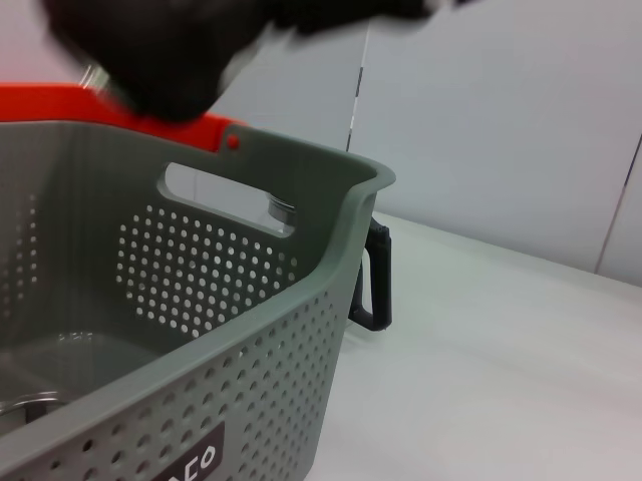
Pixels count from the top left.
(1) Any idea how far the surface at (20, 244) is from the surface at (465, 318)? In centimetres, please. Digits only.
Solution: 41.2
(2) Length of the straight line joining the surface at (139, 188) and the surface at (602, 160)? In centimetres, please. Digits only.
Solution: 62.6
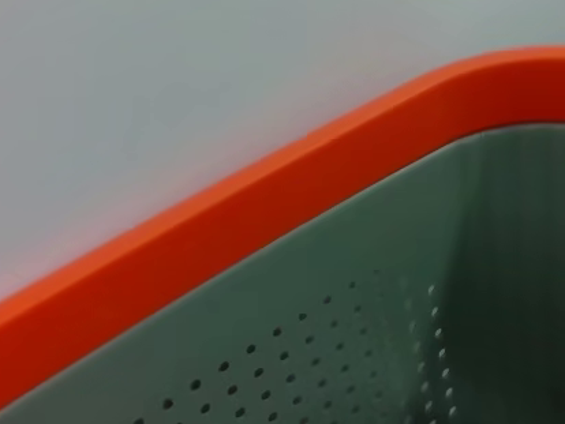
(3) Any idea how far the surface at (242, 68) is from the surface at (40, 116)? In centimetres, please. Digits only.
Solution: 6.1
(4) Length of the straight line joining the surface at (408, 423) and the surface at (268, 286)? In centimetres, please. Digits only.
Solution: 9.8
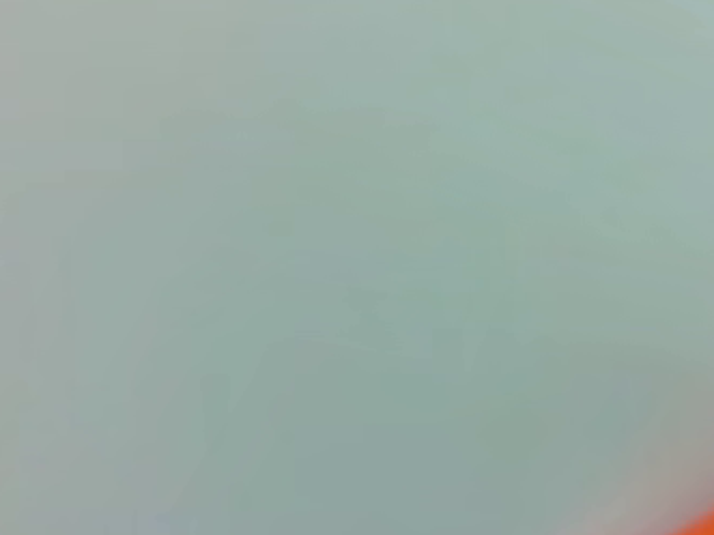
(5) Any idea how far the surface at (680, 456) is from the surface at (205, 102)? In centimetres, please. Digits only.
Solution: 17.5
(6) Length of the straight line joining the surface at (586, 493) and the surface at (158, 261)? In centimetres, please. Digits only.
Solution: 14.1
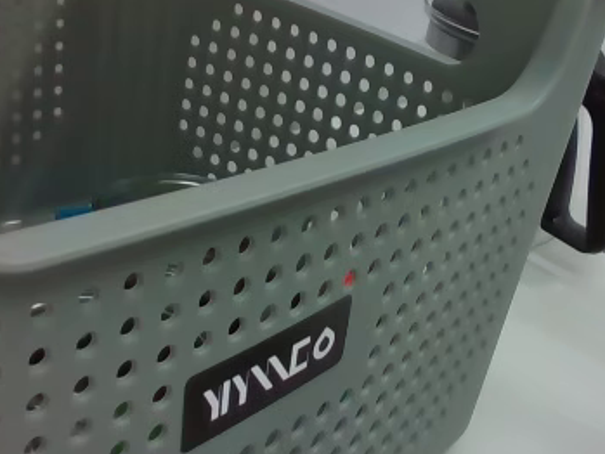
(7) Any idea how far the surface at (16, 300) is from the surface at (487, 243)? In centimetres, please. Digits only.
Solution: 17.9
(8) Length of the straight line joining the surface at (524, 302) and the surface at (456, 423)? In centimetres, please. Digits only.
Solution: 14.7
